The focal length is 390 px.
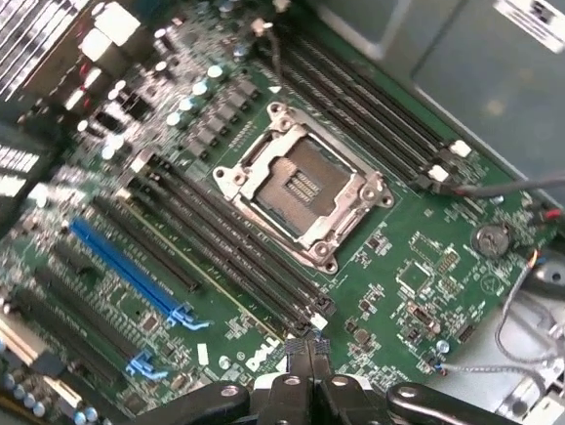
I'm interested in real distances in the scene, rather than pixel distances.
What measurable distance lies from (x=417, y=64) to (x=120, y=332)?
0.826 ft

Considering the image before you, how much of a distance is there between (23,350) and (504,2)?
12.56 inches

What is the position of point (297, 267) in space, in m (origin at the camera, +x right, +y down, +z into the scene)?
(0.010, 0.036, 0.250)

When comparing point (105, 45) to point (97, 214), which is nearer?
point (105, 45)

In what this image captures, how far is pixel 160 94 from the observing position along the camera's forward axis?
0.858ft

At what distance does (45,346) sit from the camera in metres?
0.253

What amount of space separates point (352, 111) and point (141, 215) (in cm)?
15.5

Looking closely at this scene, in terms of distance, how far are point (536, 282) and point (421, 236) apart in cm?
8.6

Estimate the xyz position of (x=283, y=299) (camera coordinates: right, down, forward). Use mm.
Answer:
(1, 56, 247)

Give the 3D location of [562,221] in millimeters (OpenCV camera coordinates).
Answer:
(182, 6, 246)

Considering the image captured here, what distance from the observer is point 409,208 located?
0.248 m

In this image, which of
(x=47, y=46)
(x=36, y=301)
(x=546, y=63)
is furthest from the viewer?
(x=36, y=301)

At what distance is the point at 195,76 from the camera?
261mm

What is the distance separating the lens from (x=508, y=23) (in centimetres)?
15.6

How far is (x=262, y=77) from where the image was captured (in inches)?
10.15

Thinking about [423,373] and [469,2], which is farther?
[423,373]

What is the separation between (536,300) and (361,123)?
0.553 ft

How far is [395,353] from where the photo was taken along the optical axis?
24.4cm

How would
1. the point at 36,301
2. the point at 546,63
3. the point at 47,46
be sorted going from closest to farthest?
the point at 546,63, the point at 47,46, the point at 36,301

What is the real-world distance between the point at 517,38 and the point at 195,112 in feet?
0.607

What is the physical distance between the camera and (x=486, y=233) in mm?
239

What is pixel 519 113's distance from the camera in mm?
196
